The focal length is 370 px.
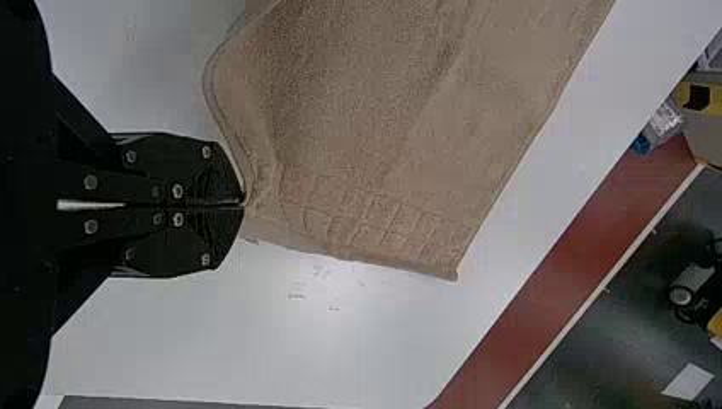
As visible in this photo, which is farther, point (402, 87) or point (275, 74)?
point (402, 87)

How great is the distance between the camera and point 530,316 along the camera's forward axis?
2.31m

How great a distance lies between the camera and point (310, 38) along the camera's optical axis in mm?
257

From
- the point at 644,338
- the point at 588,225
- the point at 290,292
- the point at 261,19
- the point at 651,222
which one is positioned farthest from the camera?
the point at 644,338

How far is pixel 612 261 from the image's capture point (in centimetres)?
249.2

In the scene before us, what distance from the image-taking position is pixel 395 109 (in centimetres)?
30.6

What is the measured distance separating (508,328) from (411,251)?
2160 millimetres

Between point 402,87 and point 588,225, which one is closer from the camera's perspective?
point 402,87

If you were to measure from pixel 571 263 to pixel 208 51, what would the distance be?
2451mm

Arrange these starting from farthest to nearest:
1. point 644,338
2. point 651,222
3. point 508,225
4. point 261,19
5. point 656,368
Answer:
1. point 656,368
2. point 644,338
3. point 651,222
4. point 508,225
5. point 261,19

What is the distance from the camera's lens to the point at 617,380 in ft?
12.52

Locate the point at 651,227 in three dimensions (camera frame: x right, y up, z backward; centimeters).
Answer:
(195.6, -16.9, -251.5)

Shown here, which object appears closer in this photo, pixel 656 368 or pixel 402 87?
pixel 402 87

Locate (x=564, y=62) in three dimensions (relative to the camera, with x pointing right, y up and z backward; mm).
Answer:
(196, 139, -363)

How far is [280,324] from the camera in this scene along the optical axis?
361 mm

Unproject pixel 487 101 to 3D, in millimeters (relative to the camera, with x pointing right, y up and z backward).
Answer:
(113, 95, -345)

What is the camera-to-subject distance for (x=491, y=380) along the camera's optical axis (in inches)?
97.84

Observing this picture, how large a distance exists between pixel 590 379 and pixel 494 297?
12.416 feet

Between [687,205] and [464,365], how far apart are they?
2.00 metres

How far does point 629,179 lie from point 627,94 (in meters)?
2.04

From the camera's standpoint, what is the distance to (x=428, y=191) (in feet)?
1.18

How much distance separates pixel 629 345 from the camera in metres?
3.46

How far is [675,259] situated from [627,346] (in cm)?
100.9
